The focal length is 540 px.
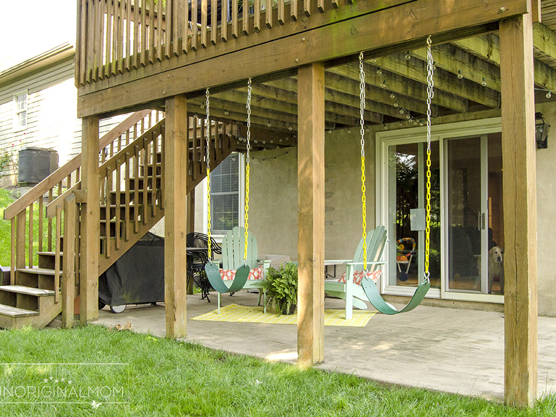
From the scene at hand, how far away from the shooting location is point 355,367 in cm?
355

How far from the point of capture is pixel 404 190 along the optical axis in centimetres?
676

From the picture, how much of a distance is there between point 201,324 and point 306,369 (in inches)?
78.0

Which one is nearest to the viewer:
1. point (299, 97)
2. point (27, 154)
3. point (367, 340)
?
point (299, 97)

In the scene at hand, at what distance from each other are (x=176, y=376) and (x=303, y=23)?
2512 mm

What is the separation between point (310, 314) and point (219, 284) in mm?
1354

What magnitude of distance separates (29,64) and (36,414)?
12420 mm

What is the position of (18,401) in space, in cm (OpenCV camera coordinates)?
(-146, 109, 301)

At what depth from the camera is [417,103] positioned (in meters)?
6.07

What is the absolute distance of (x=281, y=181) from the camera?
26.9 feet

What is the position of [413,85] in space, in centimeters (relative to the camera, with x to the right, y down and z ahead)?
(137, -125, 543)

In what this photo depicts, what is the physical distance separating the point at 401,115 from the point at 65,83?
937 centimetres

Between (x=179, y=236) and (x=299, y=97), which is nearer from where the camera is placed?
(x=299, y=97)

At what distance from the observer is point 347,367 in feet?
11.7

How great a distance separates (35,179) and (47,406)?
33.3 ft

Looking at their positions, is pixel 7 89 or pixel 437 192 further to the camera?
pixel 7 89

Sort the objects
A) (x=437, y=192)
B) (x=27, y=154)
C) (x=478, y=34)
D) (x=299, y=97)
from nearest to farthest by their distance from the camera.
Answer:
(x=478, y=34) → (x=299, y=97) → (x=437, y=192) → (x=27, y=154)

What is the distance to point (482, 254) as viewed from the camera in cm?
604

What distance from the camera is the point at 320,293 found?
3650 mm

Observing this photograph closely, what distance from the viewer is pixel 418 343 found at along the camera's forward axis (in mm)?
4330

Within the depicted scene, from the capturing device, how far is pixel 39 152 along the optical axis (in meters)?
12.1

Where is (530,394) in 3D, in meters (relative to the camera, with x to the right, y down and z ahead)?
(1.30, 0.96, 2.76)

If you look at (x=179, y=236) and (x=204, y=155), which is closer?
(x=179, y=236)
